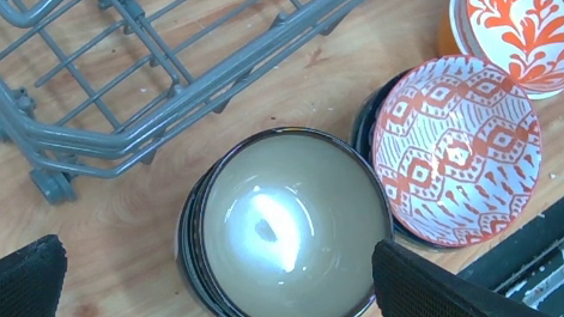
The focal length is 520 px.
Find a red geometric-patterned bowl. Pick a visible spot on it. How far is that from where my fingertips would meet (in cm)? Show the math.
Where the fingertips would meet: at (216, 245), depth: about 14.9 cm
Red geometric-patterned bowl: at (458, 128), depth: about 35.9 cm
Ahead = object depth - fingertip depth = 35.9 - 14.9 = 21.0 cm
Right of the fingertips: about 16.8 cm
Down from the fingertips: about -5.5 cm
Total distance = sqrt(ahead^2 + right^2 + down^2) = sqrt(21.0^2 + 16.8^2 + (-5.5)^2) = 27.4 cm
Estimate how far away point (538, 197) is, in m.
0.433
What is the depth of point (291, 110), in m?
0.403
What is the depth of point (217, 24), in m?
0.402
